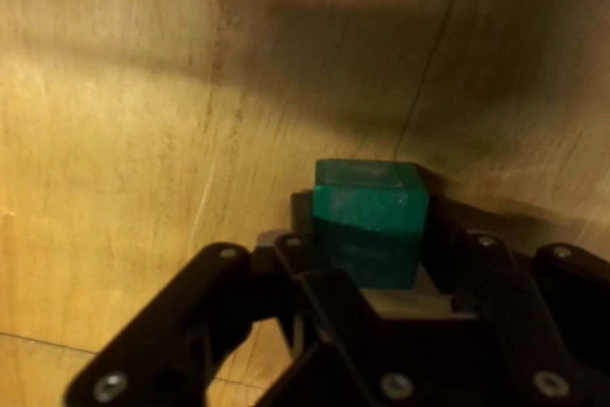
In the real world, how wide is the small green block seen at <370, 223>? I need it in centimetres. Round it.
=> 4 centimetres.
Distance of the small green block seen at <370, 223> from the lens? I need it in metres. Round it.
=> 0.14 metres.
